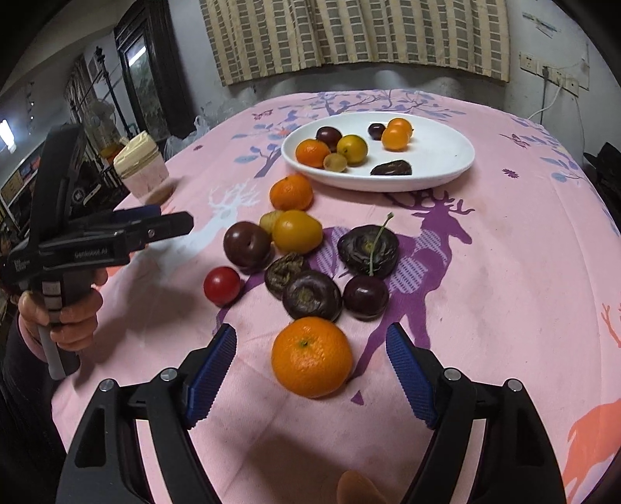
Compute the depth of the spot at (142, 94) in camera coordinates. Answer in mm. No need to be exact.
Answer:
1050 millimetres
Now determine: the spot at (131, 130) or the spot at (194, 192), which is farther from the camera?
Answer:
the spot at (131, 130)
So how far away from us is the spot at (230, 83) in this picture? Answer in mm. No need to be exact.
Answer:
1008 millimetres
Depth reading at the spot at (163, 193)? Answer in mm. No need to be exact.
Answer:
336 millimetres
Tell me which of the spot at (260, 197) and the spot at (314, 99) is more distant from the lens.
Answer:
the spot at (314, 99)
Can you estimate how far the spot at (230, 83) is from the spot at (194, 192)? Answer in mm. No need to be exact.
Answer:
1167 millimetres
